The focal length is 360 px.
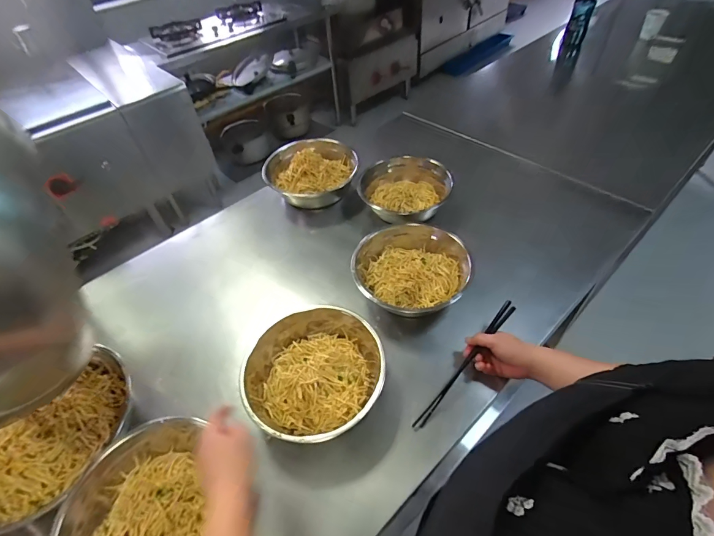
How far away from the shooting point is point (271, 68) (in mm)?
2351

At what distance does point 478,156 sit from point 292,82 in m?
1.884

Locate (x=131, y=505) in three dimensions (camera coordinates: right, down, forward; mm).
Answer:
(-305, 322, 491)

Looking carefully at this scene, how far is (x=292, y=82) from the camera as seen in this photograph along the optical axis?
2480 millimetres

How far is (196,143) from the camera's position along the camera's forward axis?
6.019 ft

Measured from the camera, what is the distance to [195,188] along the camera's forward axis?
2.023 m

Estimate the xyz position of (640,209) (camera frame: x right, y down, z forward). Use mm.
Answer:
(680, -139, 870)

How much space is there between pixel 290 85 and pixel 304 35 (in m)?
0.316

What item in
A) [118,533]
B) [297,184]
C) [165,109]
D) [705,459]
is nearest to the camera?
[705,459]

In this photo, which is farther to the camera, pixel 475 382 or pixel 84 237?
pixel 84 237

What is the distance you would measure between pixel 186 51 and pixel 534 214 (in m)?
1.973

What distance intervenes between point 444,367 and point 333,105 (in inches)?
97.04

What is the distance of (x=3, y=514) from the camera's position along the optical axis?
51.4 cm

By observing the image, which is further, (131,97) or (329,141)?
(131,97)

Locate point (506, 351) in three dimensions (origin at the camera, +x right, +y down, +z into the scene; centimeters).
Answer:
(23.7, 13.3, 57.6)

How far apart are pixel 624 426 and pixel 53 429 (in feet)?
2.328

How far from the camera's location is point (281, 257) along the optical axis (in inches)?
33.70

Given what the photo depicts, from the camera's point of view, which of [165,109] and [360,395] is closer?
[360,395]

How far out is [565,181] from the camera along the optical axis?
977 mm

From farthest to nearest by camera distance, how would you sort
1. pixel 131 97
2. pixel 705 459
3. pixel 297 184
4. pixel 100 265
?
pixel 131 97 → pixel 100 265 → pixel 297 184 → pixel 705 459

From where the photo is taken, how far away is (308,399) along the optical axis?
576 millimetres

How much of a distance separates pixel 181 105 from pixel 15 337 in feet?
5.063

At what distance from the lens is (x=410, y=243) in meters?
0.808
